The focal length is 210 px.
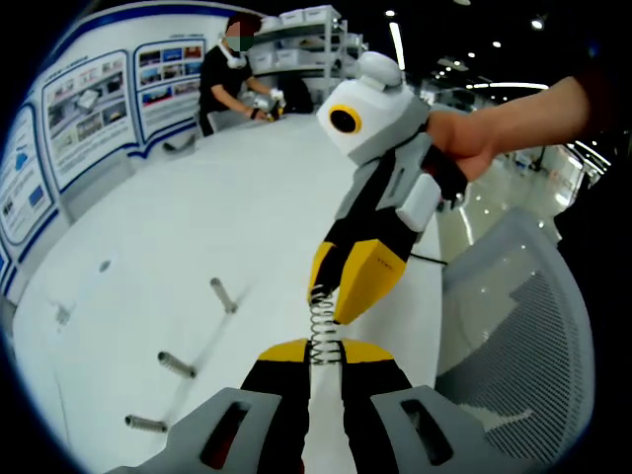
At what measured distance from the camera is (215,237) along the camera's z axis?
1.104 feet

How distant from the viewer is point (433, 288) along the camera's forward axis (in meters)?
0.26

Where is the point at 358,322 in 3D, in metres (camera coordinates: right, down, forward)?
(0.046, 0.094, 0.229)

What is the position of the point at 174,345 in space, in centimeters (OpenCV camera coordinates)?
(-17.8, 12.7, 18.9)

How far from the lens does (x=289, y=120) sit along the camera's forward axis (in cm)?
119.6

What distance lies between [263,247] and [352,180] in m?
0.30

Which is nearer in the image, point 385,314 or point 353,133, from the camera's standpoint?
point 353,133

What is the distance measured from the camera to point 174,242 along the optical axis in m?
0.33

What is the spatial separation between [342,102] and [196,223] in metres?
0.36

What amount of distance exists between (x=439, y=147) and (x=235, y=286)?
0.28 m

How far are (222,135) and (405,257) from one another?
1196mm

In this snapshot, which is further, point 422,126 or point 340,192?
point 340,192

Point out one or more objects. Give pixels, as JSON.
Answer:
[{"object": "spring", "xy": [322, 325]}, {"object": "person", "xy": [232, 68]}]

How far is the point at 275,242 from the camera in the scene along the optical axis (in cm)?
33.0

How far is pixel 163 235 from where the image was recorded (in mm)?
338

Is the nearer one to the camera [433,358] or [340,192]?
[433,358]

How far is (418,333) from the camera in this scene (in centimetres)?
21.5

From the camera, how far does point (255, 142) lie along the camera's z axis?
2.575ft
